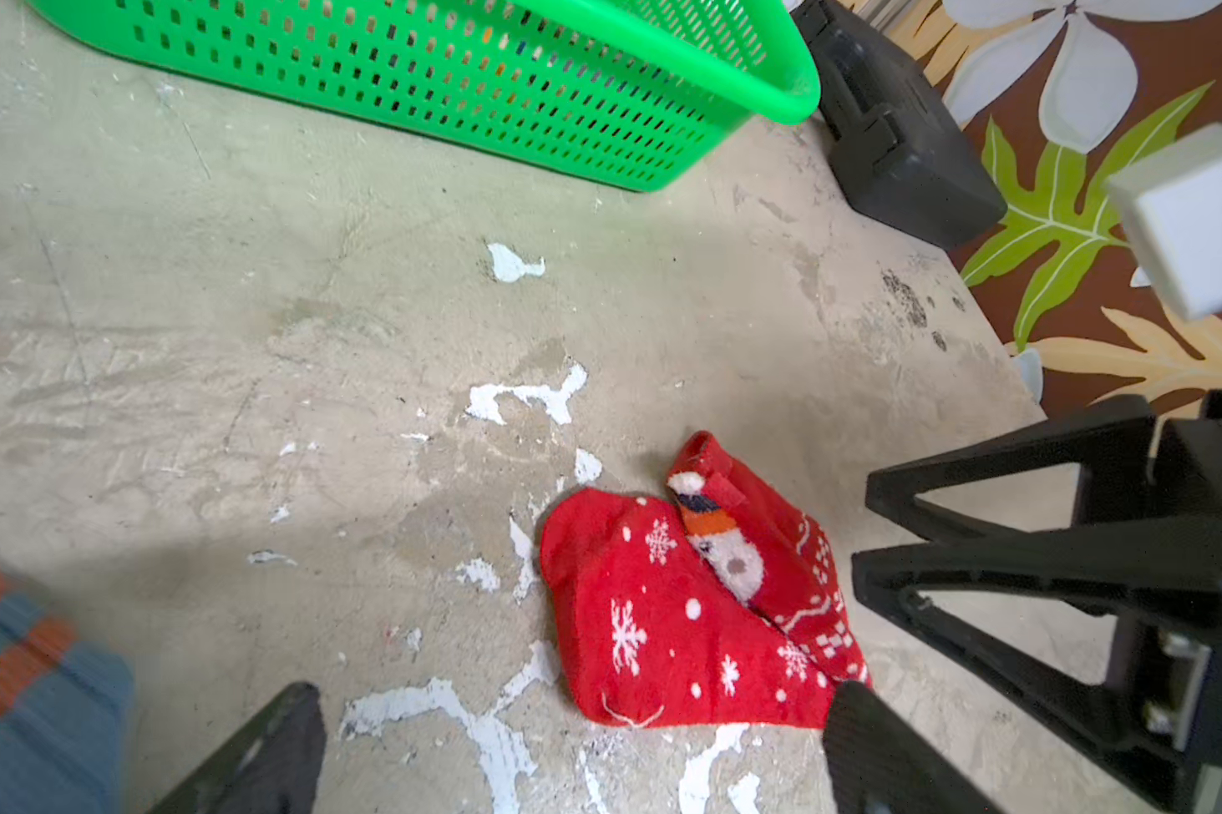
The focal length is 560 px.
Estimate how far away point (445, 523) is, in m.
0.193
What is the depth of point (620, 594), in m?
0.208
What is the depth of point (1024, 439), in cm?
17.6
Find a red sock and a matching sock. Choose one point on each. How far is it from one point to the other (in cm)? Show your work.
Red sock: pixel (758, 541), depth ≈ 22.7 cm
Matching sock: pixel (702, 628), depth ≈ 21.8 cm
Offset in the image plane ≈ 3.8 cm
Depth offset = 22.7 - 21.8 = 0.9 cm
Straight-line distance = √(offset in the image plane² + depth offset²) = √(3.8² + 0.9²) = 3.9 cm
